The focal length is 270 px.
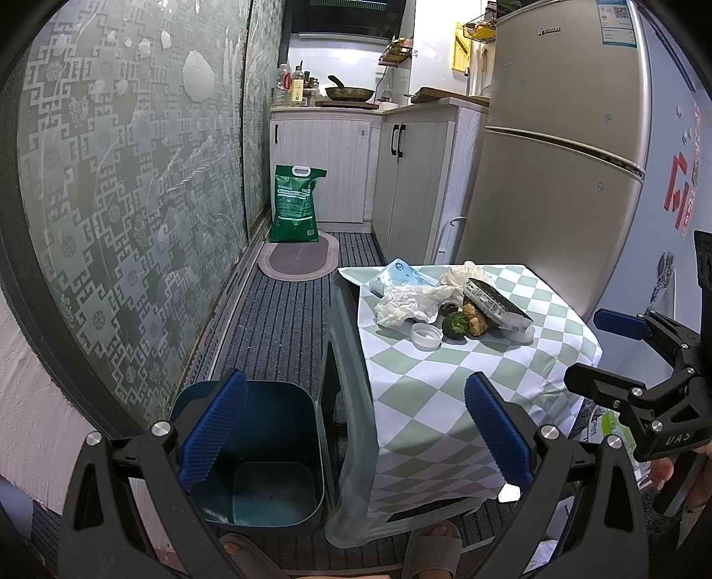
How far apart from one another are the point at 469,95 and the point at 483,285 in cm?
134.6

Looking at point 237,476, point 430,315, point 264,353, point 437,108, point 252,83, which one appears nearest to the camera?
point 430,315

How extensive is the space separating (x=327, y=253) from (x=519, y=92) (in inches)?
44.50

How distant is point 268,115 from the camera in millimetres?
1294

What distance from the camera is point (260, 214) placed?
1406 millimetres

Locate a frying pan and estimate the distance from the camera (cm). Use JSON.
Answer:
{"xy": [349, 92], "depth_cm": 128.6}

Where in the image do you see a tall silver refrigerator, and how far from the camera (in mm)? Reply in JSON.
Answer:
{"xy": [552, 147], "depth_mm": 294}

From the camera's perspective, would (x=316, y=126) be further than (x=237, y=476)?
Yes

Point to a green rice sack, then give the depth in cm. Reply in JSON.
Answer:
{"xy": [295, 205], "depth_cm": 135.0}

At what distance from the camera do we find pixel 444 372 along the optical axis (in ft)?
0.672

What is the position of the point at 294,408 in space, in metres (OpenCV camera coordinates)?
(-0.095, 0.183, 0.409)

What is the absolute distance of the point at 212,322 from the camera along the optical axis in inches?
28.06

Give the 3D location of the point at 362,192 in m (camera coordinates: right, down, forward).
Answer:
(0.049, -0.574, 1.457)

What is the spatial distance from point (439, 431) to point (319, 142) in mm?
1433

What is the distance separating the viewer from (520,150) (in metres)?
0.376

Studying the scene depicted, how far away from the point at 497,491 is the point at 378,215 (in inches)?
52.61

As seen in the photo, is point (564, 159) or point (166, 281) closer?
point (564, 159)

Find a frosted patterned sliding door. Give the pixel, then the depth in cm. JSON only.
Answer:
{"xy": [129, 187], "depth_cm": 30.8}

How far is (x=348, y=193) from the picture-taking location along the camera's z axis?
1.454 m

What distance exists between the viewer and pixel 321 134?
1244 mm

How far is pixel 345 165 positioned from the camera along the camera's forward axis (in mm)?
1355
